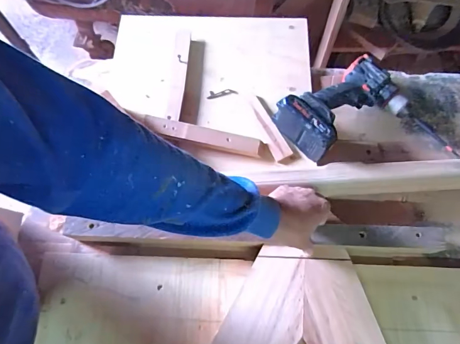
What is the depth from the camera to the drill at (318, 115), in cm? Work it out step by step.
Opposite edges: (284, 136), (388, 72)
Physical size across the view ~ 22.7 cm
Apparent size = sqrt((388 - 284)**2 + (136 - 72)**2) = 122 px
Focal length ~ 350 px
Depth = focal length * physical size / apparent size = 350 * 22.7 / 122 = 65.1 cm
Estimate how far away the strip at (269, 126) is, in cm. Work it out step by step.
Opposite edges: (248, 94), (285, 158)
Physical size across the view ~ 14.1 cm
Apparent size = sqrt((285 - 248)**2 + (158 - 94)**2) = 74 px
Depth = focal length * physical size / apparent size = 350 * 14.1 / 74 = 66.7 cm
